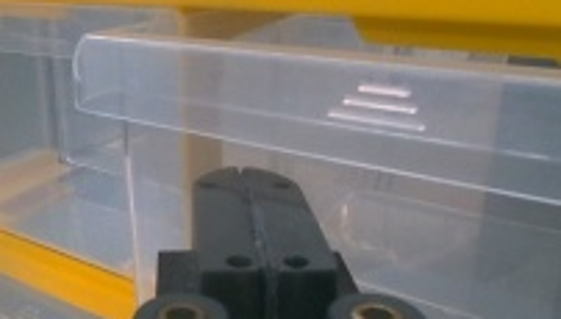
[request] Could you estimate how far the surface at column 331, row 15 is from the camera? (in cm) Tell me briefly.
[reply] Its depth is about 11.6 centimeters.
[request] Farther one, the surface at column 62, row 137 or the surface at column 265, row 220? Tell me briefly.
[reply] The surface at column 62, row 137 is more distant.
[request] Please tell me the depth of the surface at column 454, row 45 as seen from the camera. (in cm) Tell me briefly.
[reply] About 10.6 centimeters.
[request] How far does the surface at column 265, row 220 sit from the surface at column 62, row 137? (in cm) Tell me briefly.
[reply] Roughly 10.1 centimeters.
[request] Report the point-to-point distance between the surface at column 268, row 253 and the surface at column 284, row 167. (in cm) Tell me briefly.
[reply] Looks like 4.8 centimeters.
